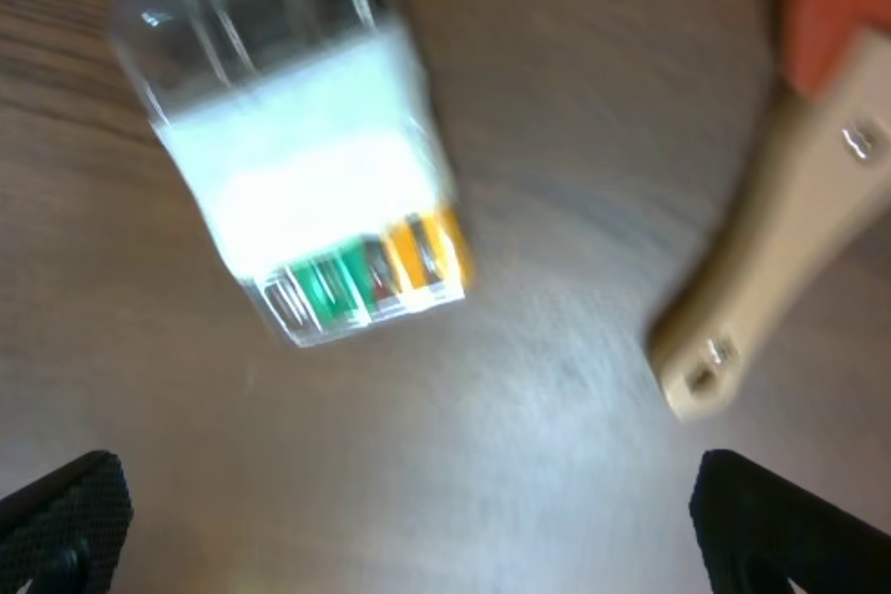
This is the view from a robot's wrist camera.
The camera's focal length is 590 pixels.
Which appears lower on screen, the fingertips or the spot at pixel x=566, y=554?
the spot at pixel x=566, y=554
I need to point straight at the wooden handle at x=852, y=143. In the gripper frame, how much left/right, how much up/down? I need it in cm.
right by 12.7 centimetres / up by 3.4 centimetres
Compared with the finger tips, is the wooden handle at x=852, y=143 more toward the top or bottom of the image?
top
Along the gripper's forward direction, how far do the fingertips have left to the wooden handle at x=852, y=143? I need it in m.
0.093 metres
